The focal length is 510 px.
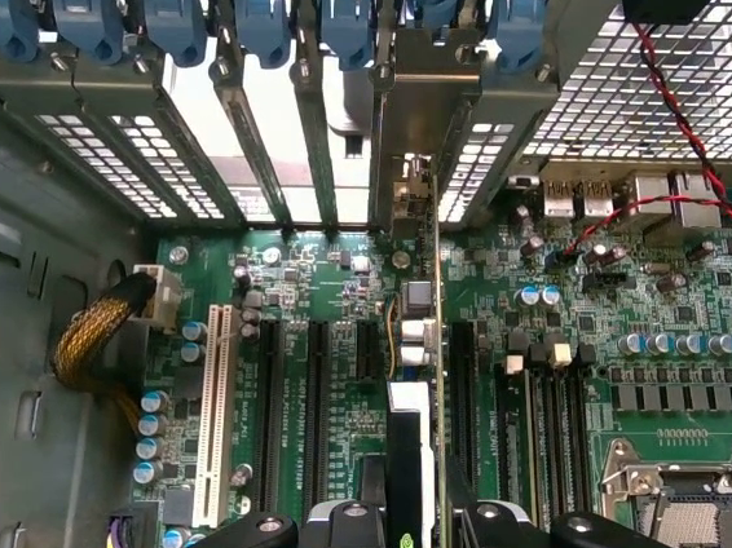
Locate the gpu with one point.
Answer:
(406, 481)

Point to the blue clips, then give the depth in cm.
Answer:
[348,12], 11.4 cm

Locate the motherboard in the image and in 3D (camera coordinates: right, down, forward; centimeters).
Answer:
(605, 301), at (10.9, 1.3, 22.8)

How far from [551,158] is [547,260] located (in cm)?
4.7

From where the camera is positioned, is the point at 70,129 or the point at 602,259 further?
the point at 602,259

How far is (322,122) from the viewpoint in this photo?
0.489 ft

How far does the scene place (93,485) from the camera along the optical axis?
18.9 cm

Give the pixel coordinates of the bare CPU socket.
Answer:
(697, 513)

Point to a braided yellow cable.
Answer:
[89,339]

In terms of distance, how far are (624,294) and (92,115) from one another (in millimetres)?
218

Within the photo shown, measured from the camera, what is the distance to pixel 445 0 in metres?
0.12

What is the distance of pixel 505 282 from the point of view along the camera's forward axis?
22.9cm

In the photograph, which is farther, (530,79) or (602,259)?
(602,259)

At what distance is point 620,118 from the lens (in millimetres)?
178

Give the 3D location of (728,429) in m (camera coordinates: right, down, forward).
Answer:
(0.156, 0.067, 0.214)

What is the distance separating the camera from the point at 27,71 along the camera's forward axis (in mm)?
127

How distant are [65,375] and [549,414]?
7.15 inches

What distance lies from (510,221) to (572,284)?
0.04 m

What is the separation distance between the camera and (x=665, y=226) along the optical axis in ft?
0.71

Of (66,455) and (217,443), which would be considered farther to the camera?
(217,443)

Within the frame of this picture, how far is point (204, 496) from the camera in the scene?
0.19 meters

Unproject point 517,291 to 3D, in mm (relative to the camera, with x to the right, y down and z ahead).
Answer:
(68, 8, 227)
